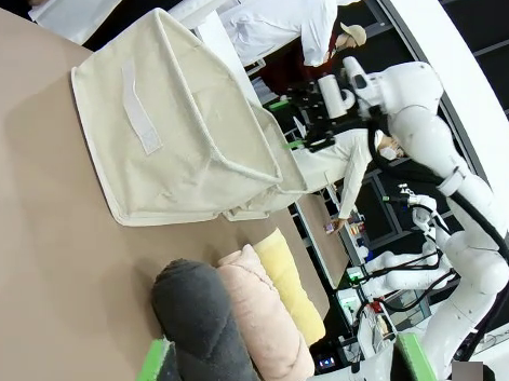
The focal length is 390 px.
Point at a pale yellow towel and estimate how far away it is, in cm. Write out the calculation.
Position in the image: (273, 253)
Edge pixels: (266, 237), (317, 339)
Size in pixels = √((317 − 266)² + (339 − 237)²) = 114 px
True size ≈ 20.4 cm
Depth = focal length × true size ÷ size in pixels = 390 × 20.4 ÷ 114 = 69.8 cm
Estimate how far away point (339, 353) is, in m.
2.59
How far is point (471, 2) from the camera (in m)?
3.38
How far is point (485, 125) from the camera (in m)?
3.65
